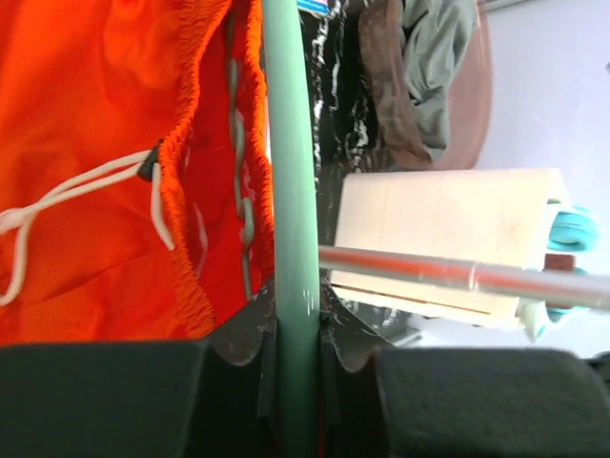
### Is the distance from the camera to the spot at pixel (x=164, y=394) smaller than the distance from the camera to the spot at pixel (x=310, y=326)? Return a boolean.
true

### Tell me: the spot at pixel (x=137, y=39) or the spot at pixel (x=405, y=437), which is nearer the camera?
spot at pixel (x=405, y=437)

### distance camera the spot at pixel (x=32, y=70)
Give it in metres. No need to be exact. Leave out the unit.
0.27

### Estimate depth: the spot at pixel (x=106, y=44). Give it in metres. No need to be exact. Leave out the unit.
0.29

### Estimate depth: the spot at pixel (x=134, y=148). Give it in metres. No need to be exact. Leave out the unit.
0.31

